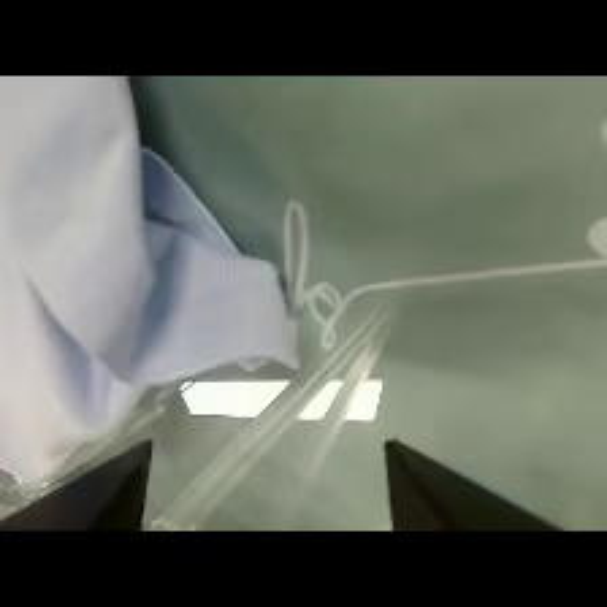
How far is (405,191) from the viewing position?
0.525 ft

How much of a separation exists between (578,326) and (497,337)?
0.020 m

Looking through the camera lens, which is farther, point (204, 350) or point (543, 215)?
point (204, 350)

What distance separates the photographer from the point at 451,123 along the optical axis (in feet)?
0.479

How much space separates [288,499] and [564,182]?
0.168 meters

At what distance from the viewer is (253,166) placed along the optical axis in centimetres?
18.2

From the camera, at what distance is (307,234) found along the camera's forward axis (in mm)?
184

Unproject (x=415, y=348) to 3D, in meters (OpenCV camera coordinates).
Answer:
(0.045, 0.003, 0.185)

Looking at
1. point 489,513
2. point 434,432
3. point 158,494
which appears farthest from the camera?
point 158,494

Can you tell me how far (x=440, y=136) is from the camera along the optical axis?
148 millimetres

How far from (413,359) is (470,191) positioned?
5.6 cm

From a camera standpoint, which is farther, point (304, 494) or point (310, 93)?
point (304, 494)

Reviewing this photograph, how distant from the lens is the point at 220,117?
0.591 ft

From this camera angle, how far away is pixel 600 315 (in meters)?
0.149

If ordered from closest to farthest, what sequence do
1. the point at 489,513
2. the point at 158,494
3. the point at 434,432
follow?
the point at 489,513, the point at 434,432, the point at 158,494

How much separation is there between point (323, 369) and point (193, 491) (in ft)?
0.402

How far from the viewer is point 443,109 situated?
14.5 cm

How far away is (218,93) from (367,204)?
0.054 metres

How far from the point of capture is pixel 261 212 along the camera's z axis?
19.0cm

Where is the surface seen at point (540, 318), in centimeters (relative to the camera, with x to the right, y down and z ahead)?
(7.0, -0.5, 15.8)

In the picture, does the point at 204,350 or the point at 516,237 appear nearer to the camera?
the point at 516,237

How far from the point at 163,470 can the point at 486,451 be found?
0.166 metres

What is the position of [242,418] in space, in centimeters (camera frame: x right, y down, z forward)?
(-0.8, 3.3, 24.9)
